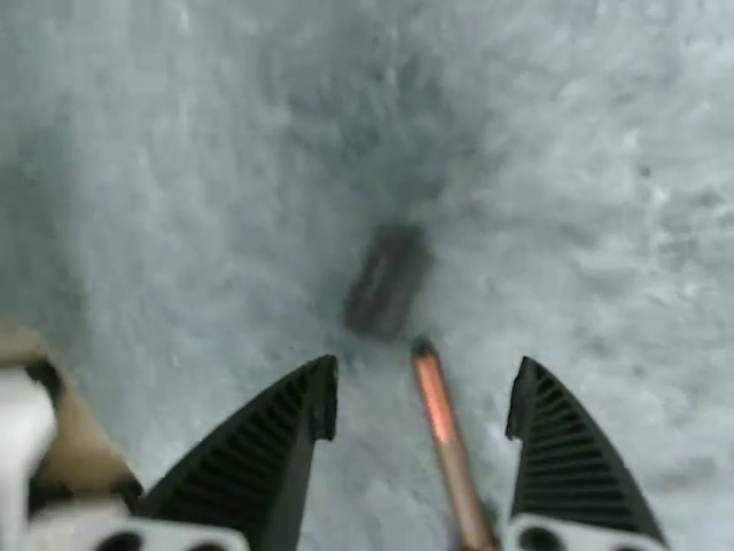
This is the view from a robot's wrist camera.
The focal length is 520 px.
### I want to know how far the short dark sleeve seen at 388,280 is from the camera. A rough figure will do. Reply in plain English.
The depth of the short dark sleeve seen at 388,280 is 17 cm.

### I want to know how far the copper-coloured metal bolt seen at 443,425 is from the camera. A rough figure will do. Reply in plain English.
The depth of the copper-coloured metal bolt seen at 443,425 is 17 cm.

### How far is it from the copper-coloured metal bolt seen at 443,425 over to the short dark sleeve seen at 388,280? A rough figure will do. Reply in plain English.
Between the copper-coloured metal bolt seen at 443,425 and the short dark sleeve seen at 388,280, the distance is 5 cm.

